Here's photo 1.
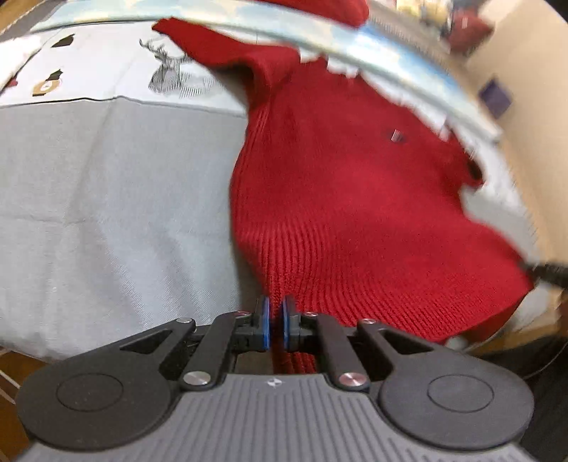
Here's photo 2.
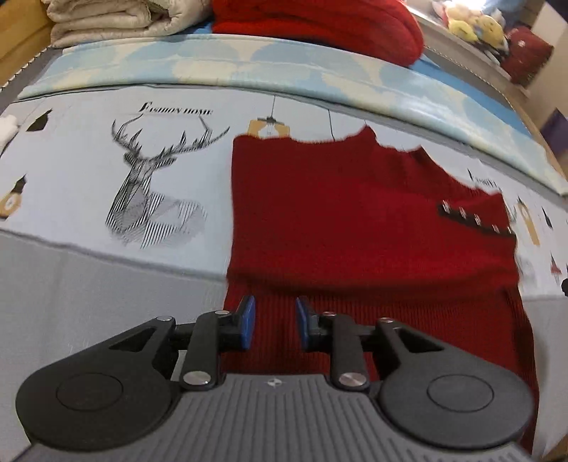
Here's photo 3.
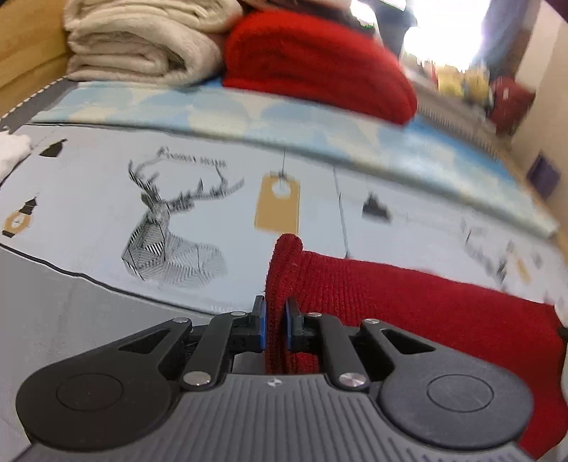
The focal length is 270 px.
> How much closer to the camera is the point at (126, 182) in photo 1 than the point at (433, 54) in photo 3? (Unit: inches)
34.9 in
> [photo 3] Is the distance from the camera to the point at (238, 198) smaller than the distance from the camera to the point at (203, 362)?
no
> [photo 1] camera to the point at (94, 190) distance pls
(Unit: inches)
10.9 in
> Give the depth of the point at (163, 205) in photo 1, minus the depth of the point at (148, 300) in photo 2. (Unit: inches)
2.8 in
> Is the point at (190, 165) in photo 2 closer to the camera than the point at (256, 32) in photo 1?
yes
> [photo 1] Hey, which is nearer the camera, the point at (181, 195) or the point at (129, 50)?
the point at (181, 195)
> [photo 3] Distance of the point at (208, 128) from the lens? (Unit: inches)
18.2 in
